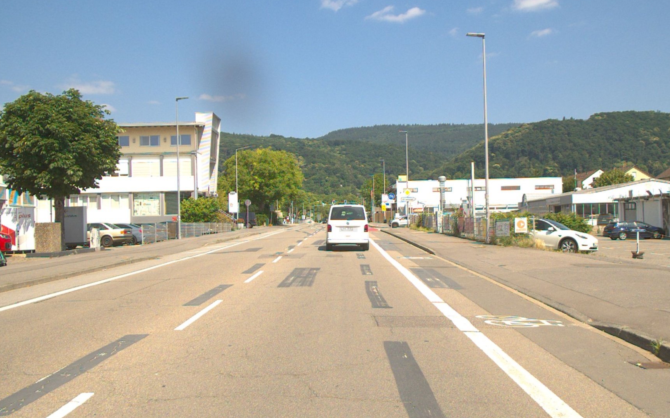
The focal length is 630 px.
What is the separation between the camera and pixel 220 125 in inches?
3064

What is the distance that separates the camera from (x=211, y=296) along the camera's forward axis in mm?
12045

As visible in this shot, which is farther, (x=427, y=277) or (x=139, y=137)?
(x=139, y=137)

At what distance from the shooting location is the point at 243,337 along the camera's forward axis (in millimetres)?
7932

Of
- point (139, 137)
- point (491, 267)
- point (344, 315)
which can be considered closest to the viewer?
point (344, 315)

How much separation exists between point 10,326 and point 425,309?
21.2 ft

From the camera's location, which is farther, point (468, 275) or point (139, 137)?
point (139, 137)

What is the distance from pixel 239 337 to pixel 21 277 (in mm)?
12141

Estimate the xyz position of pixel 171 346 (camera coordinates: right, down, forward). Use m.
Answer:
(-1.92, 1.54, 7.40)

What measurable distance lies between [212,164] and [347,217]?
175 feet

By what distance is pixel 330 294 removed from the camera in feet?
40.0

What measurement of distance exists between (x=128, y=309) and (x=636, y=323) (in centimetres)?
788

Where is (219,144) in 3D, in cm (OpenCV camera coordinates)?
(-1432, -767, 7785)

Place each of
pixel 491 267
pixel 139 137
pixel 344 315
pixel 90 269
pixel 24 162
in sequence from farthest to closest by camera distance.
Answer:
pixel 139 137, pixel 24 162, pixel 90 269, pixel 491 267, pixel 344 315

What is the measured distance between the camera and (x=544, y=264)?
1760 cm

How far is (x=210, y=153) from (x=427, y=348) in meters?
67.8

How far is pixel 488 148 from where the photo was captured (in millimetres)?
28337

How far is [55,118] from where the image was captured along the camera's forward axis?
2603 centimetres

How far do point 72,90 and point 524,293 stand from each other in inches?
868

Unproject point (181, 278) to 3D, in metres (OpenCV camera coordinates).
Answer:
(-3.90, 1.69, 16.04)

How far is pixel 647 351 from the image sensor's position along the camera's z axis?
295 inches

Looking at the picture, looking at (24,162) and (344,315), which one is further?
(24,162)

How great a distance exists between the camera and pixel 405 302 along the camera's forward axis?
1116cm
